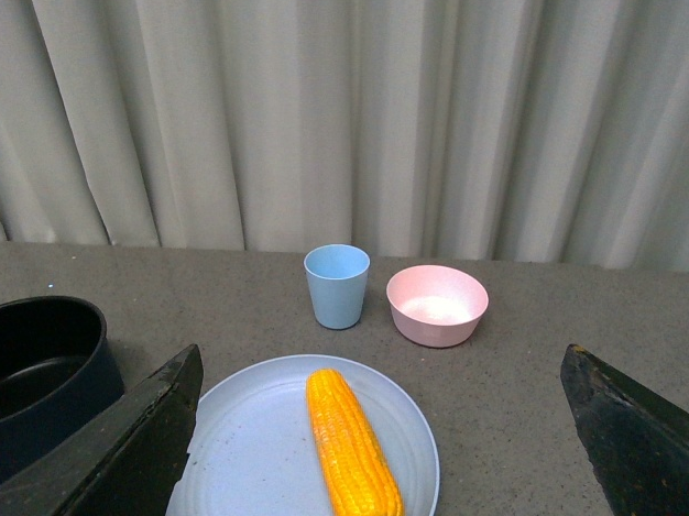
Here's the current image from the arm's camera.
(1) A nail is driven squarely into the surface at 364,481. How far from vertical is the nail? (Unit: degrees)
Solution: 1
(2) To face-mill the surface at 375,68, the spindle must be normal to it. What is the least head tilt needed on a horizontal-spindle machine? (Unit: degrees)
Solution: 1
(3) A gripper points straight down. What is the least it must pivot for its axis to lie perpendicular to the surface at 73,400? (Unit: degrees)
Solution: 83
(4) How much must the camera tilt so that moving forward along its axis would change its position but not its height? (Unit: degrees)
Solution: 30
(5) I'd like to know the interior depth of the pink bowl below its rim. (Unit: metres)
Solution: 0.045
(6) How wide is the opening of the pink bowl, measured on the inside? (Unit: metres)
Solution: 0.111
